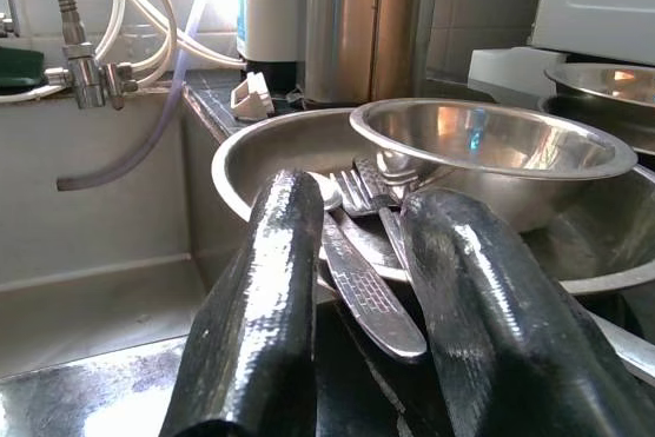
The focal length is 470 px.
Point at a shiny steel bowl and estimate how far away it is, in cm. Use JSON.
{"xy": [607, 244], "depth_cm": 18.4}
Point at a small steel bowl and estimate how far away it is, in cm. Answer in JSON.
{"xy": [521, 145], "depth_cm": 24.1}
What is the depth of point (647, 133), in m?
0.27
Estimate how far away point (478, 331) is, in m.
0.06
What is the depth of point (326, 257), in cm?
15.6
